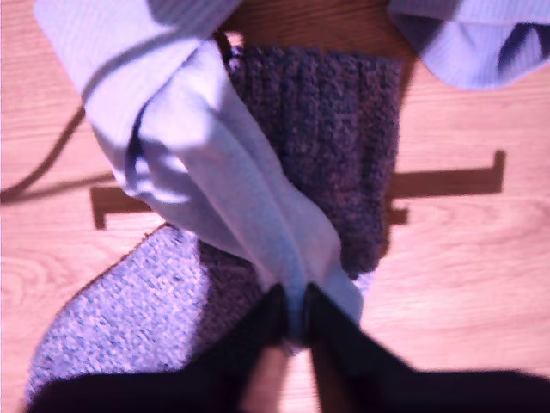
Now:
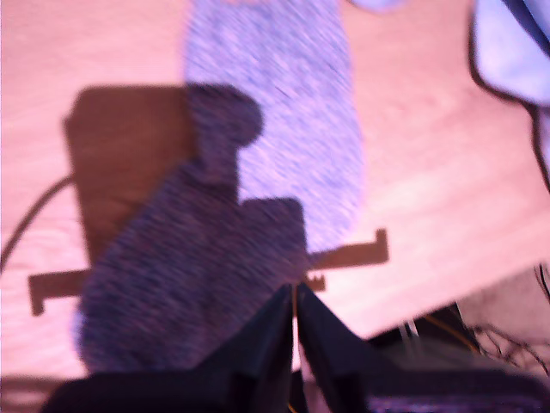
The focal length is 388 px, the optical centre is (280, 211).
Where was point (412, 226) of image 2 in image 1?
[412, 341]
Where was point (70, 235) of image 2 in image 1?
[46, 270]
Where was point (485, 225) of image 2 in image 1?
[499, 360]
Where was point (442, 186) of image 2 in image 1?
[464, 308]
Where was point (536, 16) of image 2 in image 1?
out of view
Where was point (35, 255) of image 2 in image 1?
[11, 281]
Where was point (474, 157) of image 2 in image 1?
[518, 285]
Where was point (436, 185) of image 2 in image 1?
[457, 305]
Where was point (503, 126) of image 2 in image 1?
out of view
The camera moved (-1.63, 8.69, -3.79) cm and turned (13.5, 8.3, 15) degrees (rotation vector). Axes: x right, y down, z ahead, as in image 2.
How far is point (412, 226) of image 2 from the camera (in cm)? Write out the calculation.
Same point in image 1: (412, 341)
Lens distortion: small
Without the rotation = (412, 341) rotated by (-13.5, -8.3, -15) degrees = (405, 408)
Disparity in y = 408 − 226 = 182 px
Pixels from centre = 408 − 211 = 197 px
Depth = (focal length × move down − pixels from centre × move ahead) ÷ disparity = (388 × 8.69 − 197 × (-3.79)) ÷ 182 = (3371.72 − (-746.63)) ÷ 182 = 4118.35 ÷ 182 = 22.6 cm
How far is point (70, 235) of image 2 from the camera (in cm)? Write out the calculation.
Same point in image 1: (46, 270)
Lens distortion: small
Without the rotation = (46, 270) rotated by (-13.5, -8.3, -15) degrees = (-23, 462)
Disparity in y = 462 − 235 = 227 px
Pixels from centre = 462 − 211 = 251 px
Depth = (focal length × move down − pixels from centre × move ahead) ÷ disparity = (388 × 8.69 − 251 × (-3.79)) ÷ 227 = (3371.72 − (-951.29)) ÷ 227 = 4323.01 ÷ 227 = 19.0 cm
